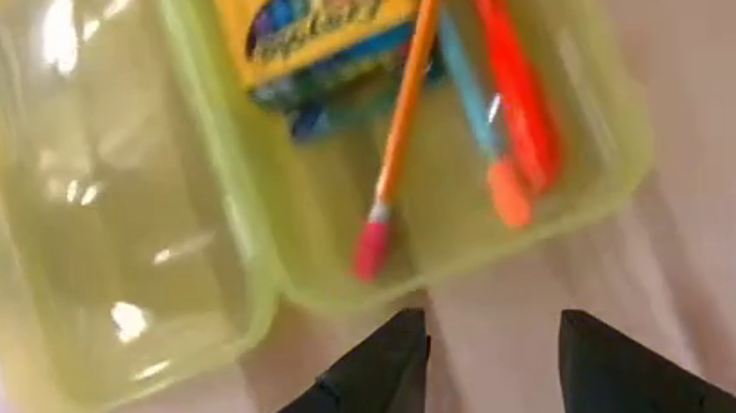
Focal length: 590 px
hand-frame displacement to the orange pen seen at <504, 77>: right by 0.010 m, up by 0.036 m, forward by 0.132 m
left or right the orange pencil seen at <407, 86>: left
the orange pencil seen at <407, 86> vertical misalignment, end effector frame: up by 0.033 m
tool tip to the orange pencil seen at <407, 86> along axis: 0.126 m
